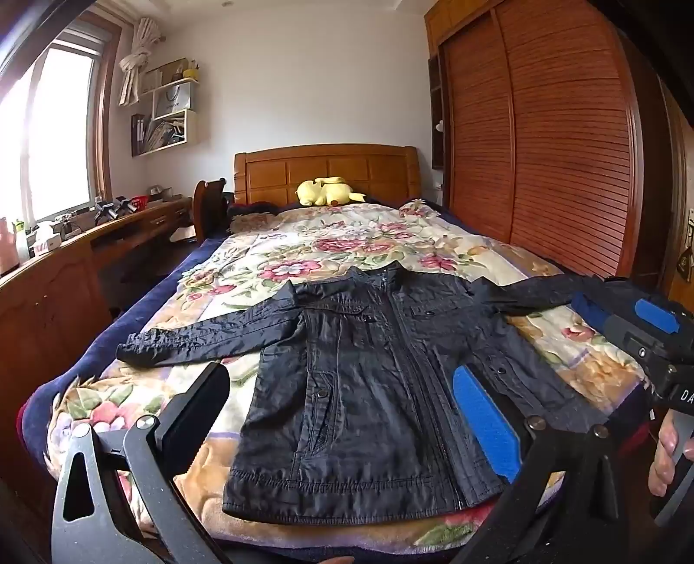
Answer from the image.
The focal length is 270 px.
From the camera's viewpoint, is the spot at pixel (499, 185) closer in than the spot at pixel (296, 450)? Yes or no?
no
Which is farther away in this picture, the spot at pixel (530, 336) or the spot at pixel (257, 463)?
spot at pixel (530, 336)
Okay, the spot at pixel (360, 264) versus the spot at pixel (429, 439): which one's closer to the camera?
spot at pixel (429, 439)
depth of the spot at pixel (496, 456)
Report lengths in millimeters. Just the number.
64
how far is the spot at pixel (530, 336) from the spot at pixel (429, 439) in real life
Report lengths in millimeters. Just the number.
371
